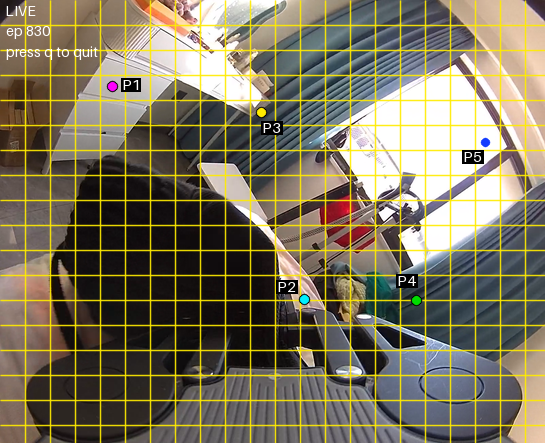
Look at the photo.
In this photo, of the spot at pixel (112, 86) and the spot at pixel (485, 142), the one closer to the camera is the spot at pixel (112, 86).
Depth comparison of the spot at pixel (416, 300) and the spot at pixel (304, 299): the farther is the spot at pixel (416, 300).
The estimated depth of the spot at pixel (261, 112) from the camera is 5.5 feet.
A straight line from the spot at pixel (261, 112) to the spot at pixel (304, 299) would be 4.8 feet long.
